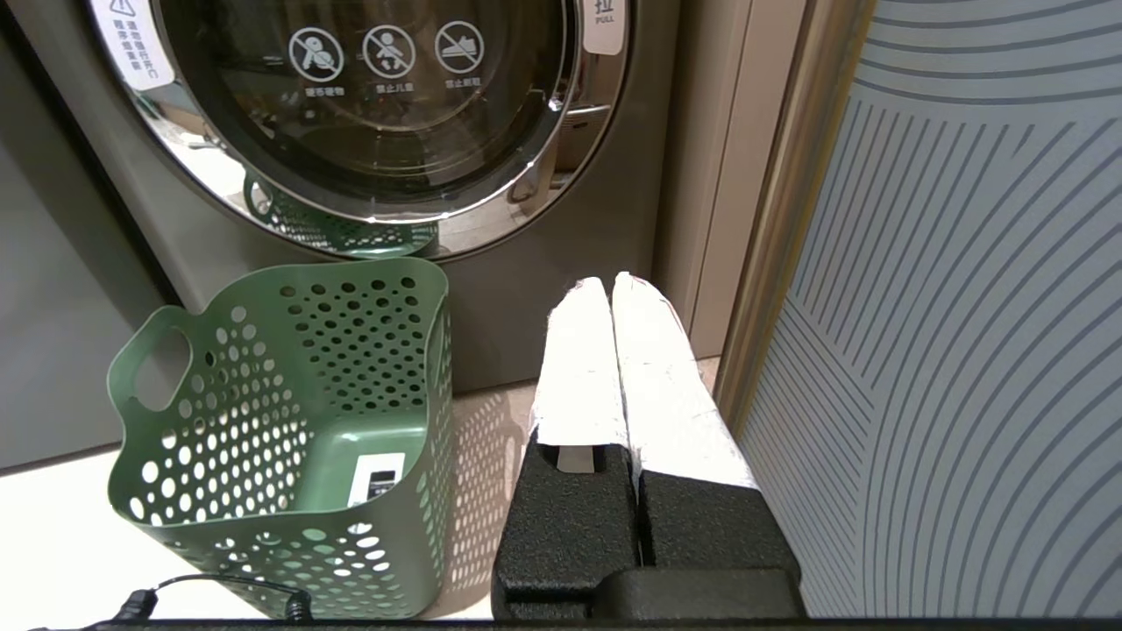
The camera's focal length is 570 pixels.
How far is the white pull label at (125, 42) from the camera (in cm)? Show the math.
Actual size ~ 5.1 cm
Edge pixels: (107, 49), (157, 32)
Size in the image = sqrt((157 - 107)**2 + (49 - 32)**2) = 53 px
Depth = focal length * actual size / size in the image = 570 * 5.1 / 53 = 54.8 cm
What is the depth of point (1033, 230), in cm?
26.5
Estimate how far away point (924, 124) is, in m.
0.304
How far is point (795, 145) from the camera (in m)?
0.307
